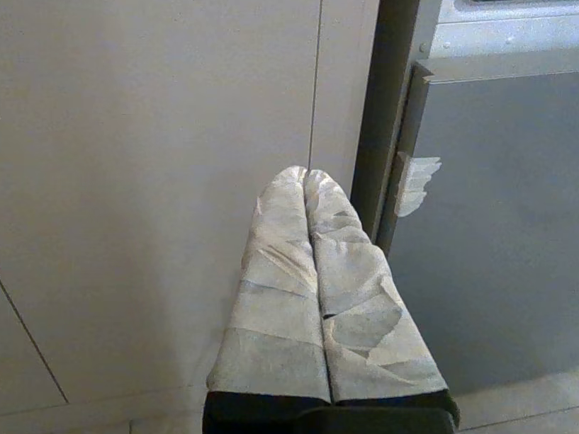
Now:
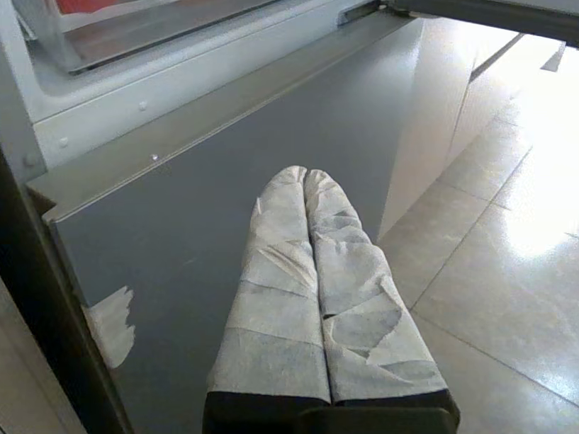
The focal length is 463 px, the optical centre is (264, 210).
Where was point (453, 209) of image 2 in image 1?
out of view
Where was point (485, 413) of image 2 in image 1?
out of view
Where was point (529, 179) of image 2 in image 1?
out of view
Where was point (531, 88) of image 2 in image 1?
out of view
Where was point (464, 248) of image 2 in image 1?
out of view
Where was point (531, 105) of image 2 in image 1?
out of view
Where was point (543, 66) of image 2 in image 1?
out of view
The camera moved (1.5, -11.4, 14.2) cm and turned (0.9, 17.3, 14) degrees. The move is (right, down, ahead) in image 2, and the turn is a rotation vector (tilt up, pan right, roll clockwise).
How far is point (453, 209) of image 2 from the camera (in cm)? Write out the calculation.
Same point in image 1: out of view, so can't triangulate
Estimated depth ≈ 158.5 cm
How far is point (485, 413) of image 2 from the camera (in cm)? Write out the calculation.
Same point in image 1: out of view, so can't triangulate
Estimated depth ≈ 105.1 cm
